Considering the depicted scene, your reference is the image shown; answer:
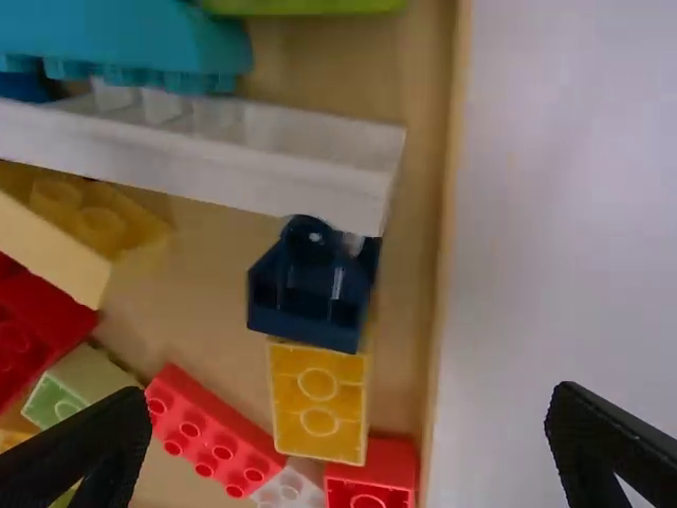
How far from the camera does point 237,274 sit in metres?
0.148

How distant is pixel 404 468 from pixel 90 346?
135 mm

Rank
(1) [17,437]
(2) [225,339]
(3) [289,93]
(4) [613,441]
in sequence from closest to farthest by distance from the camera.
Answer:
(4) [613,441]
(3) [289,93]
(2) [225,339]
(1) [17,437]

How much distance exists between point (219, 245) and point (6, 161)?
66mm

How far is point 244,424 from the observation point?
6.83 inches

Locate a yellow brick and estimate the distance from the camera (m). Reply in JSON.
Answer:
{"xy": [318, 407], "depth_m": 0.136}

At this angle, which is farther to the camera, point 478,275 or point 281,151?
point 478,275

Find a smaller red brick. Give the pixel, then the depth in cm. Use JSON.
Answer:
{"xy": [371, 475], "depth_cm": 14.8}

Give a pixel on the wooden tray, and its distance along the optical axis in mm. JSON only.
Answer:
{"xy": [439, 308], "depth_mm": 136}

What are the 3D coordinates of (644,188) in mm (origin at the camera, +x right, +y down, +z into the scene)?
(82, -19, 113)

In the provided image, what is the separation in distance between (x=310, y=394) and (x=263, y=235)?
0.055 meters

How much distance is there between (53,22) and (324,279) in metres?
0.083

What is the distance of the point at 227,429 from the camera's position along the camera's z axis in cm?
16.7

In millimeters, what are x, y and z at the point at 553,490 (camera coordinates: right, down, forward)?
(83, 93, 164)

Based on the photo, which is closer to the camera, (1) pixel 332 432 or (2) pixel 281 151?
(2) pixel 281 151

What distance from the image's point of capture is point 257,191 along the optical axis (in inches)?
3.60

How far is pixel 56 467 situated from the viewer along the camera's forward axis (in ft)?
0.216

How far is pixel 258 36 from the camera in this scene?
0.374 ft

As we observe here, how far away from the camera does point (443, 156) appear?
0.117 m

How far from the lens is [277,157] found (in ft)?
0.289
